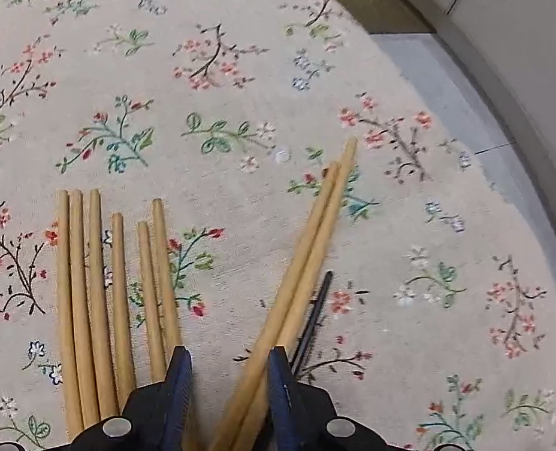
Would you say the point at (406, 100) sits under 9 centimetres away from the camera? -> no
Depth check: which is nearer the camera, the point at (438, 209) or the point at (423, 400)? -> point at (423, 400)
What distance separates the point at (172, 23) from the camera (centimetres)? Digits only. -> 20.0
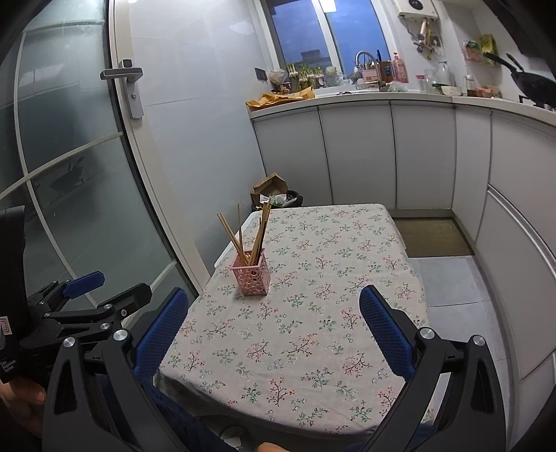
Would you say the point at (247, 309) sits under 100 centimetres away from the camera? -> yes
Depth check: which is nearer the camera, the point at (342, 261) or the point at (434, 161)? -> point at (342, 261)
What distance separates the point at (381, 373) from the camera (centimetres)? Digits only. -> 28.8
